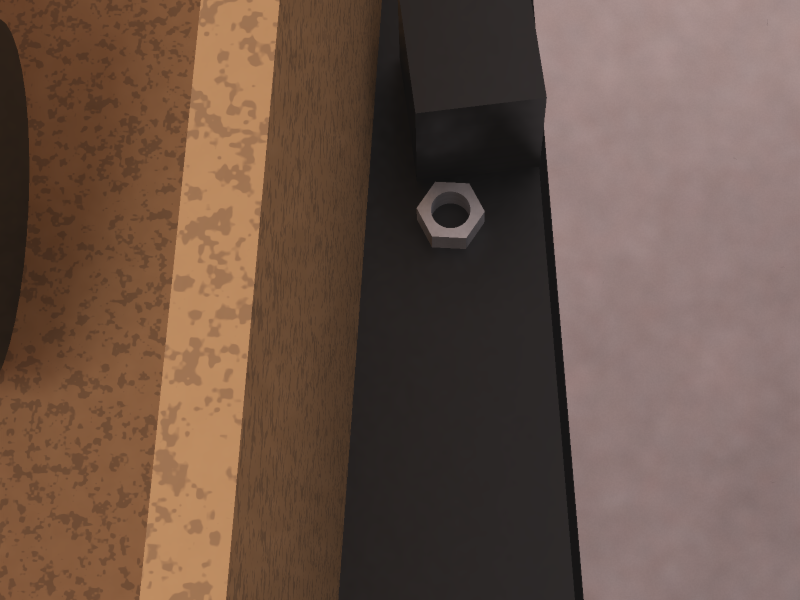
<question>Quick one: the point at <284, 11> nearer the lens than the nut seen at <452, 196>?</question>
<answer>Yep</answer>
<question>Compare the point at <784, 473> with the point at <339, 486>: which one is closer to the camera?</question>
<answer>The point at <339, 486></answer>
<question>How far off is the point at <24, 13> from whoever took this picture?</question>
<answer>Approx. 0.522 metres</answer>
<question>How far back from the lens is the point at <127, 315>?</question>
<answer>Approx. 0.497 metres</answer>
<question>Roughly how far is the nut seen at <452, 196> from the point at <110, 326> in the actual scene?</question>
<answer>Approx. 0.079 metres</answer>
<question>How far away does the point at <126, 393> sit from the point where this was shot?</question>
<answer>Approx. 0.491 metres</answer>
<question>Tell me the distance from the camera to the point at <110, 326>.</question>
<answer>Approx. 0.496 metres</answer>
